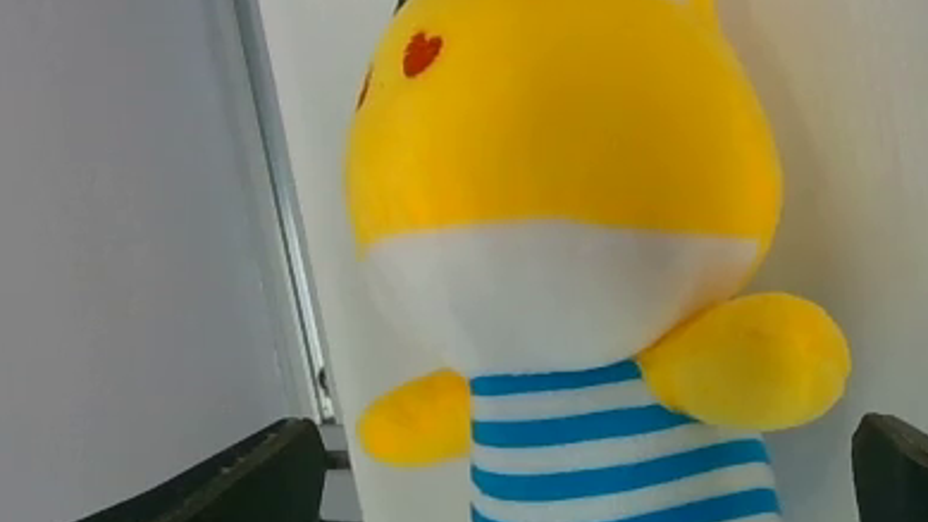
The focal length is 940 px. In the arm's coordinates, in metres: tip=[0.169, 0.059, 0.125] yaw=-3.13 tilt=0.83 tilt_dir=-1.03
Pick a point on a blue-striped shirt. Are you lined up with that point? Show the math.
Blue-striped shirt: at (626, 520)
Spot straight below the gripper: (703, 376)
Offset right in the image ≈ -0.013 m
Offset up in the image ≈ -0.031 m
Image right, in the arm's axes = (cos(yaw), sin(yaw)) = (cos(-3.13), sin(-3.13)) = (-1.000, -0.012)
Image up, in the arm's axes = (-sin(yaw), cos(yaw)) = (0.012, -1.000)
Move = offset right * image right + offset up * image up = -0.013 * (-1.000, -0.012) + (-0.031) * (0.012, -1.000) = (0.013, 0.031) m
New position = tip + move = (0.169, 0.059) + (0.013, 0.031) = (0.182, 0.090) m
Length of the move = sqrt(0.013^2 + 0.031^2) = 0.034 m
Lined up (within 0.02 m)? 0.034 >= 0.02, so no
